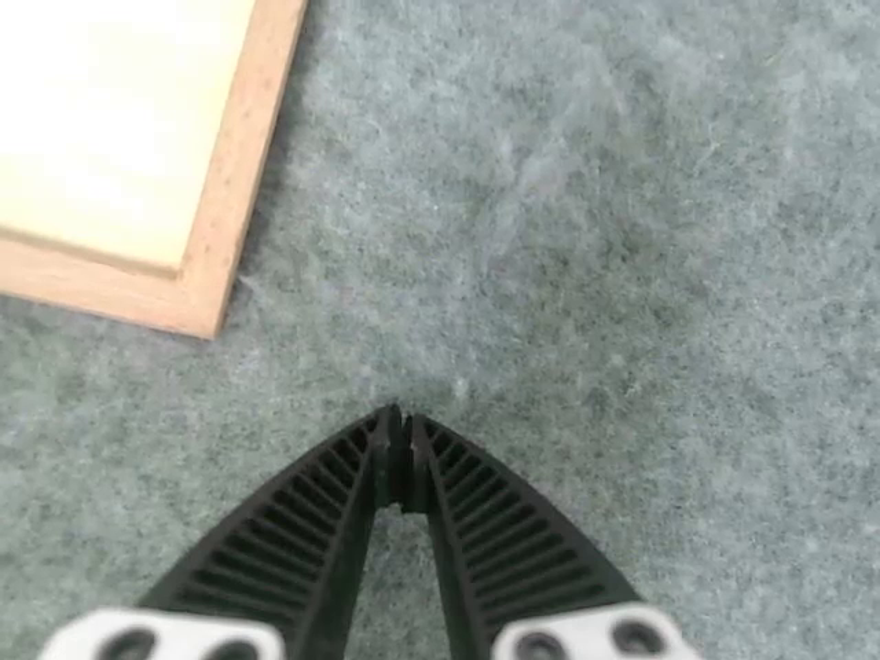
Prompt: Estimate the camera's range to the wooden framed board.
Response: 0.132 m

